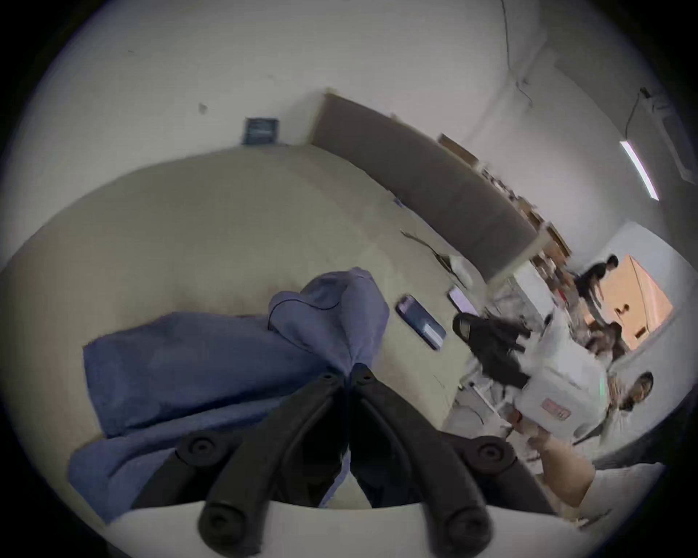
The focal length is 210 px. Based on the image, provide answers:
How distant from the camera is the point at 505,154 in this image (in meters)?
1.951

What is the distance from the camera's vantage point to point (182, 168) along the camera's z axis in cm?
45.7

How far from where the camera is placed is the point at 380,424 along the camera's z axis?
62 millimetres

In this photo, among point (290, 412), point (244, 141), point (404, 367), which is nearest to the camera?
point (290, 412)

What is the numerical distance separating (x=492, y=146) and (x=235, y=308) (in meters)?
3.355

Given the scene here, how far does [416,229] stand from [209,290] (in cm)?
65.0

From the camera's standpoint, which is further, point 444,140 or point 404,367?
point 444,140

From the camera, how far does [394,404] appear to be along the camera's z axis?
0.232ft

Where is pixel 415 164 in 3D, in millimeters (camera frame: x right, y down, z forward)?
(246, -432, 664)

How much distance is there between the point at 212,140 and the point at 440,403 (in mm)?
1184

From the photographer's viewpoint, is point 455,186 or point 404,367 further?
point 455,186

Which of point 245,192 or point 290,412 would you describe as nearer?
point 290,412

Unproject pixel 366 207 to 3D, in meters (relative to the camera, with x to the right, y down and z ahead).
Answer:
(0.055, -0.235, 0.645)

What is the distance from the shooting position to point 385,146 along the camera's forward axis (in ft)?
2.279

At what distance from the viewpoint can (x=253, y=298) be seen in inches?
12.98

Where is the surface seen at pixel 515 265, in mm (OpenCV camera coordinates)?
(599, -53, 585)

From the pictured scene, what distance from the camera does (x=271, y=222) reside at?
45.1 centimetres

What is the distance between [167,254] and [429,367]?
0.583 metres

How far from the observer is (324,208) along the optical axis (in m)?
0.562

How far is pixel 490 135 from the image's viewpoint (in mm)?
1937

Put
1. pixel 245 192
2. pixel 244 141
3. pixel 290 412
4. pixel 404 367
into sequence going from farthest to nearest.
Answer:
1. pixel 244 141
2. pixel 245 192
3. pixel 404 367
4. pixel 290 412

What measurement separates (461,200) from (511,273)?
0.325 m

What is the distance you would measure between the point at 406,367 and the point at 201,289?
40.8 cm
